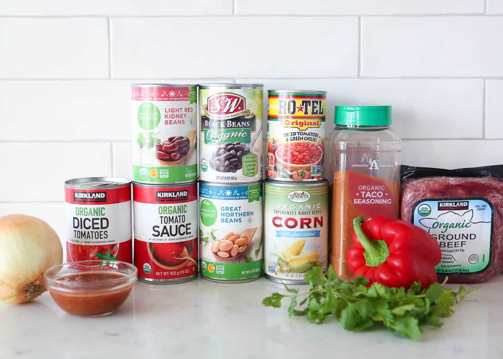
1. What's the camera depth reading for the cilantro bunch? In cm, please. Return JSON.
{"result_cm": 82}
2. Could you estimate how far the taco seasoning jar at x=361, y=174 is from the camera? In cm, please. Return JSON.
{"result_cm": 95}
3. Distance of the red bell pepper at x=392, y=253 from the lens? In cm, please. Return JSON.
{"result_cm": 88}
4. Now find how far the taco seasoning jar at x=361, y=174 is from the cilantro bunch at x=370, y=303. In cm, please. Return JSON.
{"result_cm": 19}
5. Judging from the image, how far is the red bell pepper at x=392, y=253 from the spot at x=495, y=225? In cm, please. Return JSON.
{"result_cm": 15}
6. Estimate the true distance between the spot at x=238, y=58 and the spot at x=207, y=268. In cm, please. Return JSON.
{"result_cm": 26}
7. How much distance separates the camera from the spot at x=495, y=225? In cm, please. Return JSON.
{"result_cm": 96}
